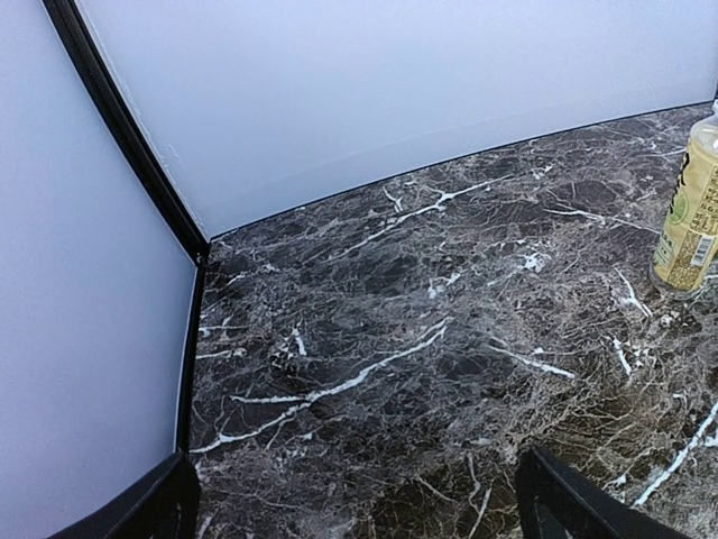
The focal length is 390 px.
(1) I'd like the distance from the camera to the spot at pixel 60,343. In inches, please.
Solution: Approximately 10.6 in.
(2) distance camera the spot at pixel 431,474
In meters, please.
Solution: Approximately 0.269 m.
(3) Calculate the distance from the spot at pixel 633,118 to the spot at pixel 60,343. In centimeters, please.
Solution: Approximately 89.1 cm.
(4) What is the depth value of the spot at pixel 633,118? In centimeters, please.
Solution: Approximately 53.7 cm.
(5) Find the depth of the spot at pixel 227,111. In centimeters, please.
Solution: Approximately 49.4 cm.
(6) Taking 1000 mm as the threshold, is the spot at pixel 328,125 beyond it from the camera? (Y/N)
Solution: N.
